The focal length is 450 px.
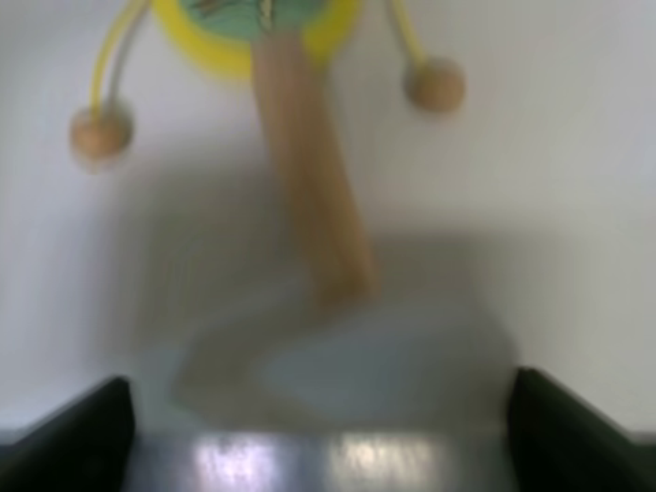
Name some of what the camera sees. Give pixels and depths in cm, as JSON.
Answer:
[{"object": "white shelf", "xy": [622, 205], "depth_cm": 11.4}, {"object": "yellow wooden-handled rattle drum", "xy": [297, 163], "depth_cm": 10.4}]

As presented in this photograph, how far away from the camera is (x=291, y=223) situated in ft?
0.358

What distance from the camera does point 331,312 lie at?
0.355 ft

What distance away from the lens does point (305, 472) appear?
0.348 feet

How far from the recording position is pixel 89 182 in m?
0.107

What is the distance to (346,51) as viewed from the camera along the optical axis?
11.2 centimetres

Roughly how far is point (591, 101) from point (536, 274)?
1.75 inches

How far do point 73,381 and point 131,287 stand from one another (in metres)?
0.027

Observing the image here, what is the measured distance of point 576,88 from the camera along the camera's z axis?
0.115 metres

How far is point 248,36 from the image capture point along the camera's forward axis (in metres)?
0.104

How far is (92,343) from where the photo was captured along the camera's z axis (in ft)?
0.344

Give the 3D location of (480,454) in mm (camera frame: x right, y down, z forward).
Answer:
(36, 49, 108)

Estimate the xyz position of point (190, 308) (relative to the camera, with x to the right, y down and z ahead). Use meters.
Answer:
(-0.034, 0.015, 0.106)

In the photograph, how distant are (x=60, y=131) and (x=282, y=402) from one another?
0.087 m

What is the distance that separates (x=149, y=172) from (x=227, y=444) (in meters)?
0.069
